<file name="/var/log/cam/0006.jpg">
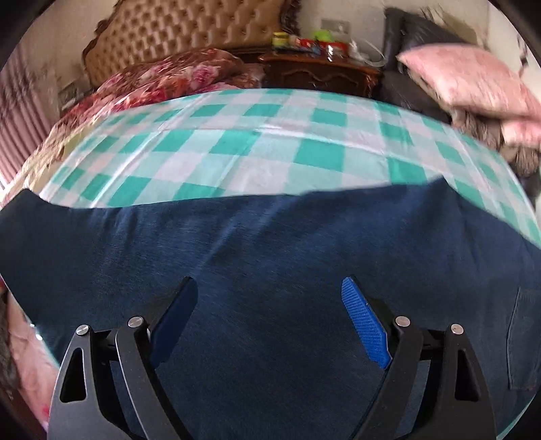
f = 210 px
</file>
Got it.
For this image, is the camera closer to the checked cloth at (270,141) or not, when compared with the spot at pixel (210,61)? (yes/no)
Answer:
yes
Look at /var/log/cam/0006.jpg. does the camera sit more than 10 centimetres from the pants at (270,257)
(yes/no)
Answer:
yes
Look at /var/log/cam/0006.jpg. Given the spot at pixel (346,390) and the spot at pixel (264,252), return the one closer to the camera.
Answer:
The spot at pixel (346,390) is the nearer one.
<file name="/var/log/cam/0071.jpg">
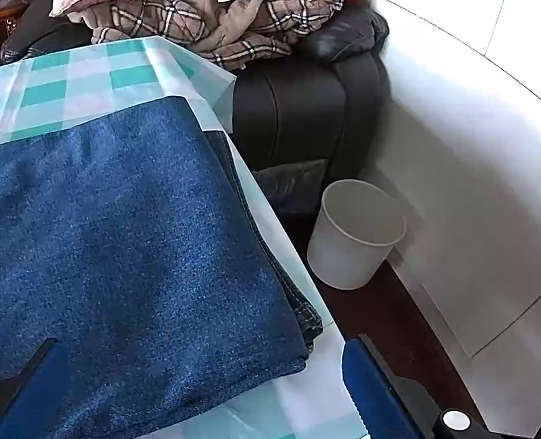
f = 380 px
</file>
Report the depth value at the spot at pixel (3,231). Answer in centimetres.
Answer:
It's 19.8 centimetres away.
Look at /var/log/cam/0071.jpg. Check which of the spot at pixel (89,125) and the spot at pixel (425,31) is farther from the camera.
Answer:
the spot at pixel (425,31)
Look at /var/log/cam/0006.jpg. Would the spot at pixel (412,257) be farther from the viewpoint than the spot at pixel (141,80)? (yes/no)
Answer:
no
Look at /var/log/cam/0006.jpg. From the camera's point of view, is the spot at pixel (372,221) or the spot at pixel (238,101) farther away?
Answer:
The spot at pixel (238,101) is further.
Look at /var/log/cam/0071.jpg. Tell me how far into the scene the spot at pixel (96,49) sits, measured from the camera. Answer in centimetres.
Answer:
About 48.4 centimetres.
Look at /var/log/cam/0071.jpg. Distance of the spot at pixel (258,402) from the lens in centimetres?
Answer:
Roughly 19.0 centimetres from the viewpoint.
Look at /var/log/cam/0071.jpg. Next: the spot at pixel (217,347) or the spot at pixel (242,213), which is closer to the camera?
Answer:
The spot at pixel (217,347) is closer.
